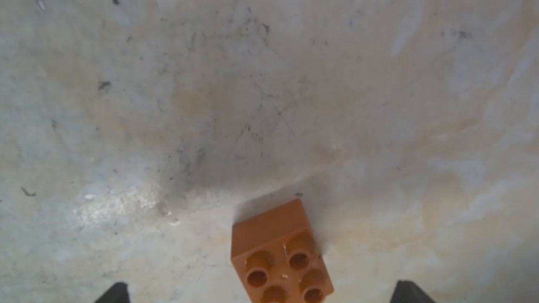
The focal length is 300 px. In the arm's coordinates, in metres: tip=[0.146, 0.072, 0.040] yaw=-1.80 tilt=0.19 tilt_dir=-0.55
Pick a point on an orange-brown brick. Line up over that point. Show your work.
Orange-brown brick: pixel (275, 255)
Going straight down, the gripper lands at: (266, 256)
Offset right in the image ≈ 0.003 m
Offset up in the image ≈ 0.000 m
Image right, in the arm's axes = (cos(yaw), sin(yaw)) = (cos(-1.80), sin(-1.80)) = (-0.227, -0.974)
Image up, in the arm's axes = (-sin(yaw), cos(yaw)) = (0.974, -0.227)
Move = offset right · image right + offset up · image up = 0.003 · (-0.227, -0.974) + 0.000 · (0.974, -0.227) = (-0.001, -0.003) m
New position = tip + move = (0.146, 0.072) + (-0.001, -0.003) = (0.145, 0.069) m
Length of the move = √((-0.001)² + (-0.003)²) = 0.003 m
Lined up before moving (within 0.02 m)? 0.003 < 0.02, so yes
